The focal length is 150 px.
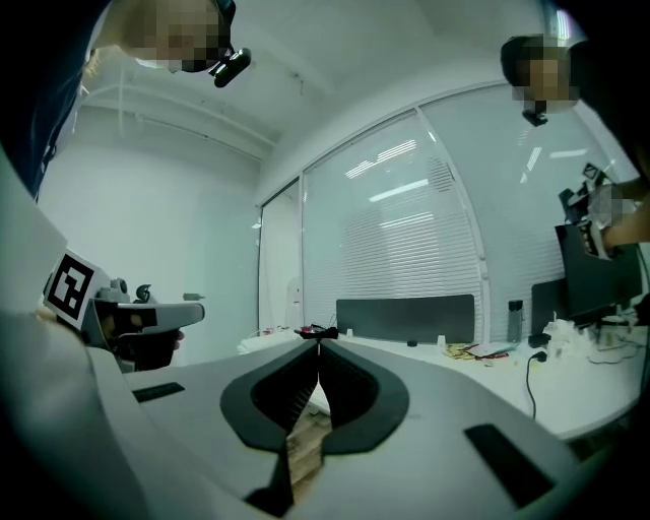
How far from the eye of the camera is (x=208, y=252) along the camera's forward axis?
1.521 meters

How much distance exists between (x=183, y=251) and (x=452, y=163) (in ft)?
7.802

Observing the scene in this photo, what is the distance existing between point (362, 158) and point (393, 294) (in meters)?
1.042

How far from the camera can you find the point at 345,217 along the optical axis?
110.9cm

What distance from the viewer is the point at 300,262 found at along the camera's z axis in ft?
4.395

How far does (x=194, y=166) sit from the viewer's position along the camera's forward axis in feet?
4.655

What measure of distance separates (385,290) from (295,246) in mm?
1017

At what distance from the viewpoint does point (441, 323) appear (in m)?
0.603

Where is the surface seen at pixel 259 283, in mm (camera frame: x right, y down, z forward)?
(-828, 273, 1910)

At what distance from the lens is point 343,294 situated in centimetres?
104.1

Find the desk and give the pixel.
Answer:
[569, 391]

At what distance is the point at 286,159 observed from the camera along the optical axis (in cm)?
172.4

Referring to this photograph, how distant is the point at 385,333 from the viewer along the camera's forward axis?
781 mm

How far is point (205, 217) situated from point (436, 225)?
7.160ft

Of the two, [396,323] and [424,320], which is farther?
[396,323]

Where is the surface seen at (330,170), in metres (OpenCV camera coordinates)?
(0.068, -0.849, 1.282)

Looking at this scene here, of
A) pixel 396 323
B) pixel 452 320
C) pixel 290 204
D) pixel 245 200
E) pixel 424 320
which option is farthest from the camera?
pixel 245 200

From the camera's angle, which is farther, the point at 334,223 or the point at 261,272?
the point at 261,272
